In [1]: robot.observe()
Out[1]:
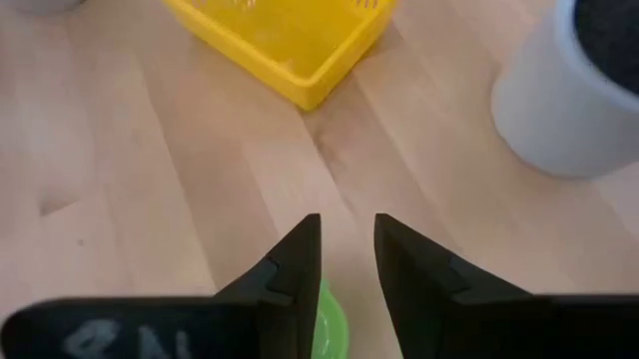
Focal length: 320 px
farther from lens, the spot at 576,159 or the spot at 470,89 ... The spot at 470,89.
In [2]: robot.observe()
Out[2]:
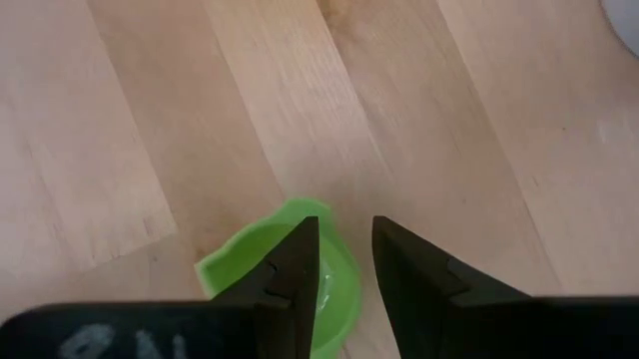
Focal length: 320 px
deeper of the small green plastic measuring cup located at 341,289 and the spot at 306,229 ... The small green plastic measuring cup located at 341,289.
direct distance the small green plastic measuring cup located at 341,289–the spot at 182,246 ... 3 inches.
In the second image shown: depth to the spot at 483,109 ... 5 inches.
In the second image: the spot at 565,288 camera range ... 5 inches.
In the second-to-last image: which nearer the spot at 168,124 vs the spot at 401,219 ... The spot at 401,219.
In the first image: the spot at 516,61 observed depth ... 7 inches.
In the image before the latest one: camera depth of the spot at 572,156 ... 7 inches.
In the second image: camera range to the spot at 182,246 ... 5 inches.
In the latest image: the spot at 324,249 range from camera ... 5 inches.
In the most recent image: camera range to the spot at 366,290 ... 5 inches.
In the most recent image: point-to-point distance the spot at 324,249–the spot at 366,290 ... 1 inch.
